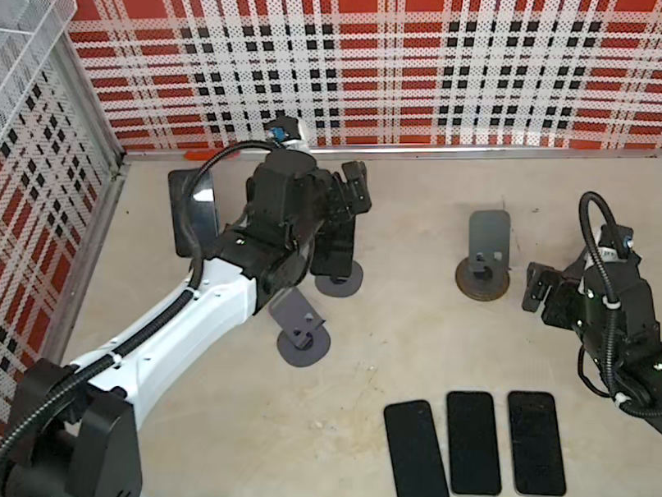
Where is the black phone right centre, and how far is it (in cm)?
(472, 417), 87.7 cm
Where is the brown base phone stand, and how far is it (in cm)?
(485, 274), 103.0 cm
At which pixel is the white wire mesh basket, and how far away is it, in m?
(28, 15), 0.912 m
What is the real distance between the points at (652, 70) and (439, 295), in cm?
59.2
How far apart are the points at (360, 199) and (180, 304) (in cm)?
29.5
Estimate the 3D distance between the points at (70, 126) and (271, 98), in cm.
37.9
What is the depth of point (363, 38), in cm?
107.9
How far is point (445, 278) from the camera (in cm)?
104.0
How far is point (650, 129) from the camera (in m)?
1.232
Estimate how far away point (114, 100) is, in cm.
117.4
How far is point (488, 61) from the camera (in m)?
1.127
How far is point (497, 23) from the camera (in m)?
1.063
